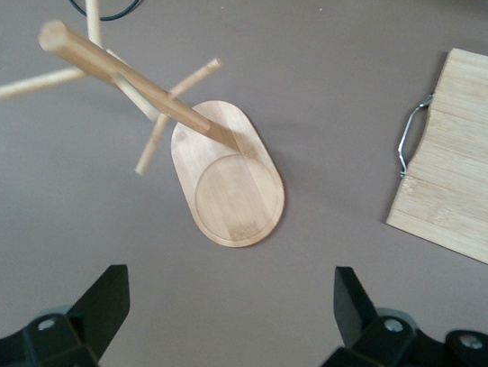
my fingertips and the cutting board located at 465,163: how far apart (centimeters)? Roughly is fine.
37 centimetres from the fingertips.
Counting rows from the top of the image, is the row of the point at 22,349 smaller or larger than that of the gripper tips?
The row number is larger for the point at 22,349.
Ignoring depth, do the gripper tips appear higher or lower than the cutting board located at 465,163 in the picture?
In the picture, the gripper tips appear lower than the cutting board located at 465,163.
